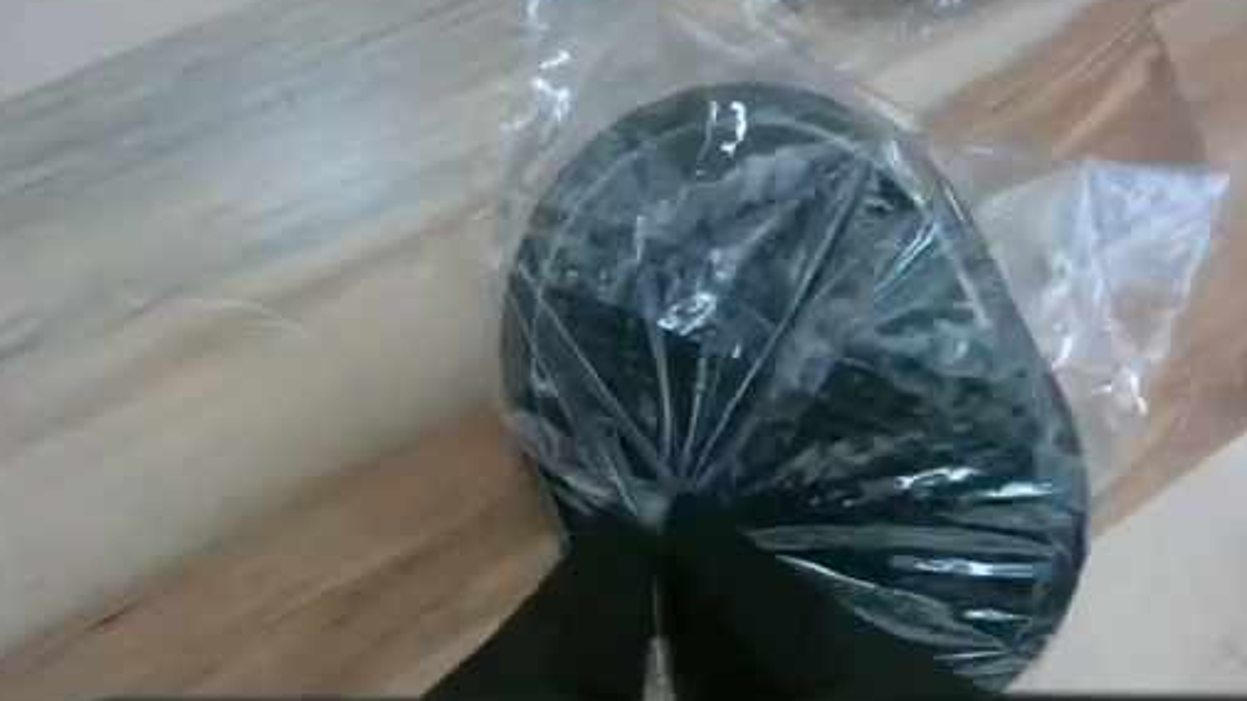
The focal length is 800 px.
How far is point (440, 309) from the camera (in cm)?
10.9
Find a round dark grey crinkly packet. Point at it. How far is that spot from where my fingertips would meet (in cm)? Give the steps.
Where the fingertips would meet: pixel (657, 515), depth ≈ 11.0 cm
Round dark grey crinkly packet: pixel (771, 364), depth ≈ 11.2 cm
Ahead = object depth − fingertip depth = 11.2 − 11.0 = 0.2 cm
Right of the fingertips ≈ 1.6 cm
Down from the fingertips ≈ -2.1 cm
Distance = √(ahead² + right² + down²) = √(0.2² + 1.6² + (-2.1)²) = 2.6 cm
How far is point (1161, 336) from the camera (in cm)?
14.0
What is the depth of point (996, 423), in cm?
11.6
